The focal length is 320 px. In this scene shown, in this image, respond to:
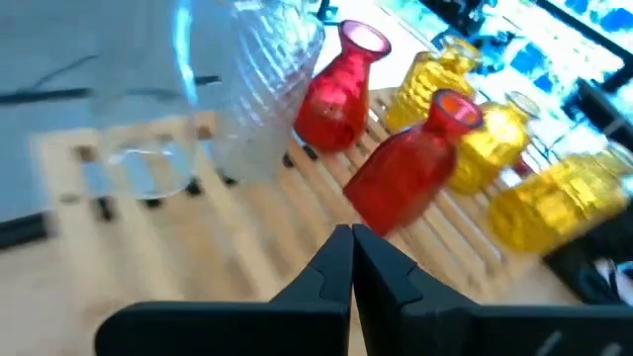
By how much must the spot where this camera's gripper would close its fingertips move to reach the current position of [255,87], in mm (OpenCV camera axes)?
(-47, -73, 76)

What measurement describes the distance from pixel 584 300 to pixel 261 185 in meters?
0.60

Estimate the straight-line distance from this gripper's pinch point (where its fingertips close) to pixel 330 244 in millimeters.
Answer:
25

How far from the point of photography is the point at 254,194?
229 mm

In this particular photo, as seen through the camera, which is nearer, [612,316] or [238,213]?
[612,316]

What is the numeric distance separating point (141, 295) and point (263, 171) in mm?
111

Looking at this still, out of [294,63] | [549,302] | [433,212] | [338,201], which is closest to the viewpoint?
[294,63]

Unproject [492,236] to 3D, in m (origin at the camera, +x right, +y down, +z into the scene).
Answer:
(0.159, 0.051, 0.292)

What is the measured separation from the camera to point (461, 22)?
6.066 ft

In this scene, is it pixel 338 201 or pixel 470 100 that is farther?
pixel 338 201

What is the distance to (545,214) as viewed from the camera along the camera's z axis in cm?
26.8

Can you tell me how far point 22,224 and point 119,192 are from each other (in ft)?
0.69

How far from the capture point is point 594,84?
903 millimetres

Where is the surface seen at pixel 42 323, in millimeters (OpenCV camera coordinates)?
(-237, 122, 271)

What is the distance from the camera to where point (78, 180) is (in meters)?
0.19

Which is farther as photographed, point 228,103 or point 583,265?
point 583,265

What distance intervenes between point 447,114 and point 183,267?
6.83 inches

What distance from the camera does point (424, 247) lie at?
25.4cm

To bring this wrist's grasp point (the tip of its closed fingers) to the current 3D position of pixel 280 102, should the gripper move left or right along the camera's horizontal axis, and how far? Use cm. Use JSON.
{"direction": "left", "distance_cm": 3.4}

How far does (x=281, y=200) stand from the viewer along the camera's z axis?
234 millimetres

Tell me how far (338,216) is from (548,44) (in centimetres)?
253.2

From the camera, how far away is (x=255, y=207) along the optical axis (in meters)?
0.22

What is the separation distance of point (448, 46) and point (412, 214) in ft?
0.57

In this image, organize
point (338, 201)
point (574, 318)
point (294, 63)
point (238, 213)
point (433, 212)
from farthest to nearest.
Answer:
1. point (433, 212)
2. point (338, 201)
3. point (238, 213)
4. point (294, 63)
5. point (574, 318)

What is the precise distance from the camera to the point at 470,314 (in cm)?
3.7

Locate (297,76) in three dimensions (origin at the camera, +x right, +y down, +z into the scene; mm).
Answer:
(-13, -61, 185)

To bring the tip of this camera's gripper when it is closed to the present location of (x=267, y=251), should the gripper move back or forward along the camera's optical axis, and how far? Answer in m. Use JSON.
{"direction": "forward", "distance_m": 0.094}
